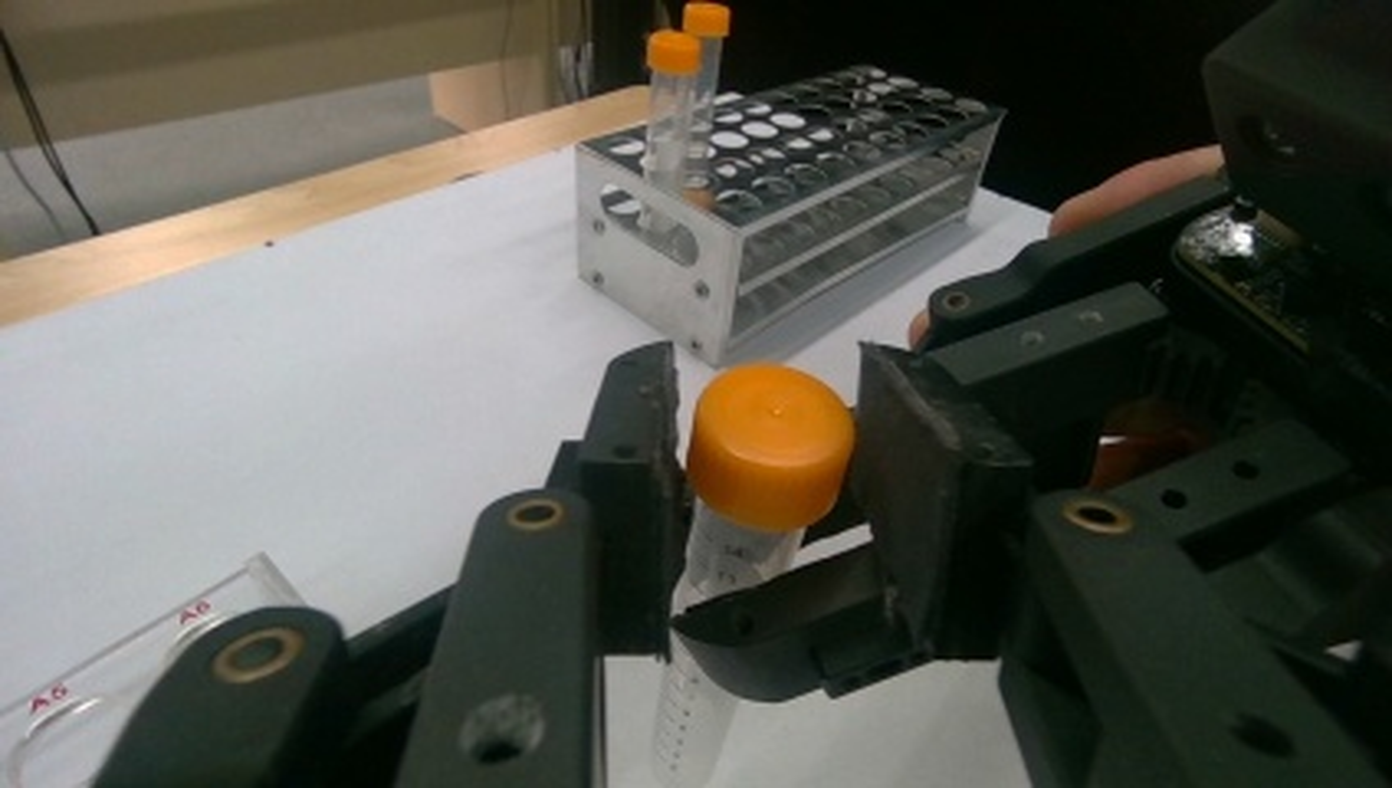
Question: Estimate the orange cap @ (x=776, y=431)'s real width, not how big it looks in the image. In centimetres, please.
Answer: 2.0 cm.

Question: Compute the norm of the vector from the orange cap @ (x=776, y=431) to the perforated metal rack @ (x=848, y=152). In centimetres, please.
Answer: 29.2 cm.

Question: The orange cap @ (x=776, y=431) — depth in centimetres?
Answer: 9.2 cm.

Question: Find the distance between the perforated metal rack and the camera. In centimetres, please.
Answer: 34.9 cm.

